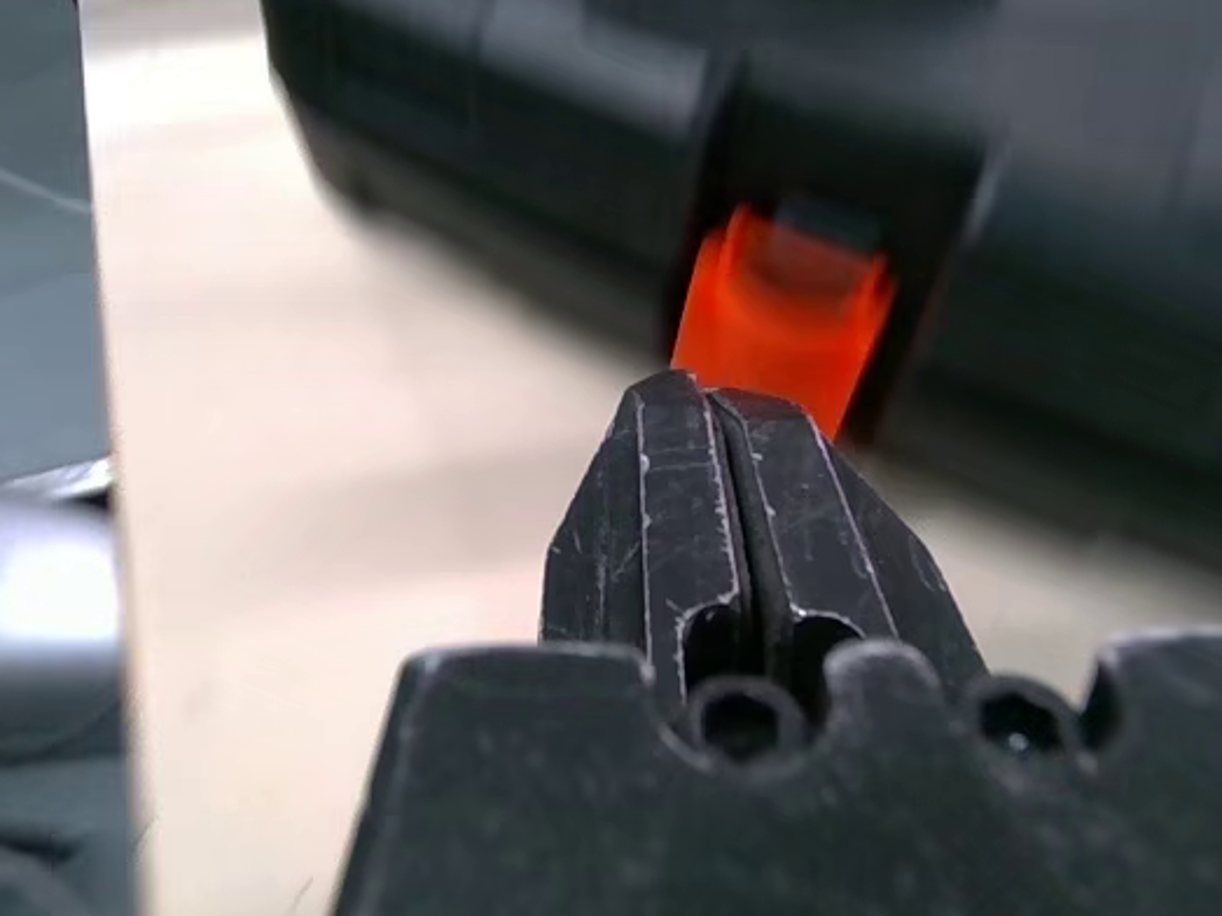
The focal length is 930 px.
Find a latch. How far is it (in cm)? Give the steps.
Location: (786, 321)
Endpoints: (688, 287), (871, 351)
Size in pixels = sqrt((871 - 688)^2 + (351 - 287)^2) = 194 px
Real size: about 2.8 cm
Distance from the camera = focal length * real size / size in pixels = 930 * 2.8 / 194 = 13.4 cm
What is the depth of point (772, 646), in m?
0.062
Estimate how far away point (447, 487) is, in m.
0.147
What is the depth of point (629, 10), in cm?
13.4
